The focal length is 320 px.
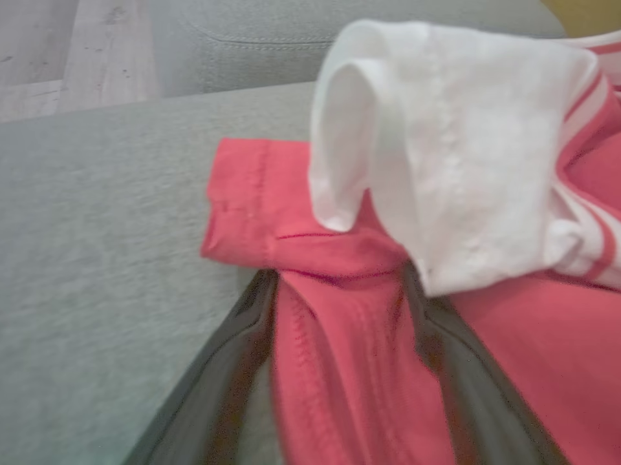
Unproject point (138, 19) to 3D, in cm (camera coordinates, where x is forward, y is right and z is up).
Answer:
(97.4, -50.0, 62.3)

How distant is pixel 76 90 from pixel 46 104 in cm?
7.4

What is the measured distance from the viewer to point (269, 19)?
0.319 m

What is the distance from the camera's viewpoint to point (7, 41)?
863 mm

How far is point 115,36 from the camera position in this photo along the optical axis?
3.033ft

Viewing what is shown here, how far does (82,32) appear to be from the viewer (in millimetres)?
923

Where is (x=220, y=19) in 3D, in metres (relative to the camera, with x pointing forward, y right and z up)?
(0.309, -0.083, 0.200)

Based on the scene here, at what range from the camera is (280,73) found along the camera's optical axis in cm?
32.8

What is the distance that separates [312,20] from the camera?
12.99 inches

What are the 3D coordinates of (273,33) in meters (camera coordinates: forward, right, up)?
(0.319, -0.036, 0.195)

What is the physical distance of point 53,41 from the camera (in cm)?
88.2

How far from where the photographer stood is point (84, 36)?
910mm

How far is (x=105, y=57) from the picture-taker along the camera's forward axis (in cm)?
86.2
